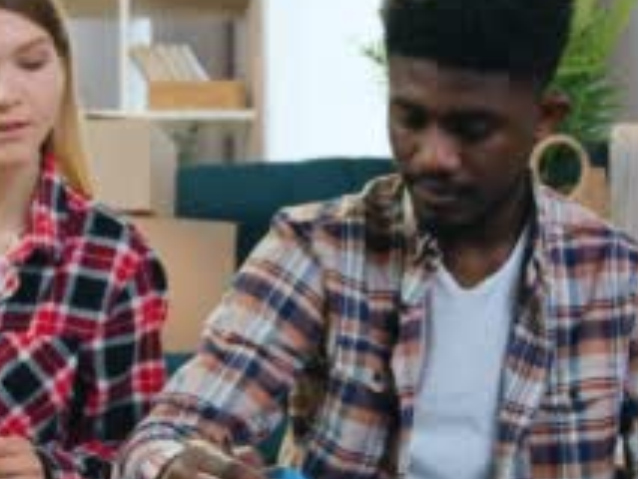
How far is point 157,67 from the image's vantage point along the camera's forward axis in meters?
3.79

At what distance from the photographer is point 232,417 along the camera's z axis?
1062mm

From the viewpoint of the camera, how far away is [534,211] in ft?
3.90

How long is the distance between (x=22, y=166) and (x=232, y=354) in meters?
0.32

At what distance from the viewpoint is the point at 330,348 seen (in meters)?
1.14

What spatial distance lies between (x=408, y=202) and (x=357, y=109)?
2.94 metres

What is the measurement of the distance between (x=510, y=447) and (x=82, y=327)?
386 mm

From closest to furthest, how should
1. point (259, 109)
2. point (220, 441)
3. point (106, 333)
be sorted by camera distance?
1. point (220, 441)
2. point (106, 333)
3. point (259, 109)

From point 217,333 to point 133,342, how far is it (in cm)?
18

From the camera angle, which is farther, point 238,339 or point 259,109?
point 259,109

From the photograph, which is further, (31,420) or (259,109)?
(259,109)

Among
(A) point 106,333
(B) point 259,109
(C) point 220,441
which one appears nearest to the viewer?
(C) point 220,441

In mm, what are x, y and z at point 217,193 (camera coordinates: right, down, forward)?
(-202, -92, 2801)

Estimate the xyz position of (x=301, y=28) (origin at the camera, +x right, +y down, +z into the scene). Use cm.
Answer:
(-5, -62, 415)

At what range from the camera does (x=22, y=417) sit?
3.90ft

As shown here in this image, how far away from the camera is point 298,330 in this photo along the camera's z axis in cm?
113

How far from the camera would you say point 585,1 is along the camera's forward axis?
3163 millimetres

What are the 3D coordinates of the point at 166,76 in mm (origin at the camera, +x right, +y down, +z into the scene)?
(-410, -437, 3787)

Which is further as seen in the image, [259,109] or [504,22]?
[259,109]

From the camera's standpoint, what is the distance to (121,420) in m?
1.24

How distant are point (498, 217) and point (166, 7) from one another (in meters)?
2.95

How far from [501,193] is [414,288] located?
10 centimetres

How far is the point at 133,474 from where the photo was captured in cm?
95
